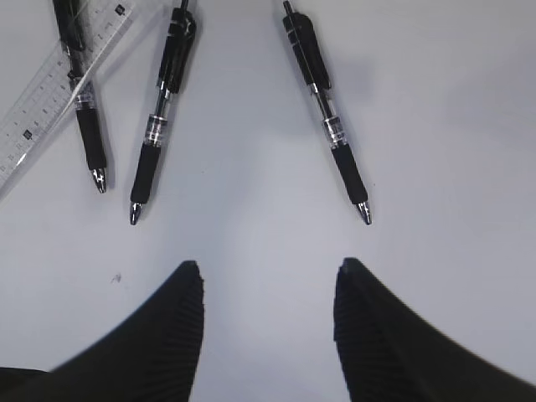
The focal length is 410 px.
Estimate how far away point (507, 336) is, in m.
0.28
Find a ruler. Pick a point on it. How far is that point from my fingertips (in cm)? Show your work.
Where the fingertips would meet: pixel (265, 271), depth ≈ 12.1 cm
Ruler: pixel (47, 96), depth ≈ 26.1 cm
Forward = object depth − fingertip depth = 26.1 − 12.1 = 14.0 cm
Right of the fingertips ≈ -13.9 cm
Down from the fingertips ≈ -8.1 cm
Total distance = √(forward² + right² + down²) = √(14.0² + (-13.9)² + (-8.1)²) = 21.3 cm
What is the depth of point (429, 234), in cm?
27.1
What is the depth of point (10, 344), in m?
0.29
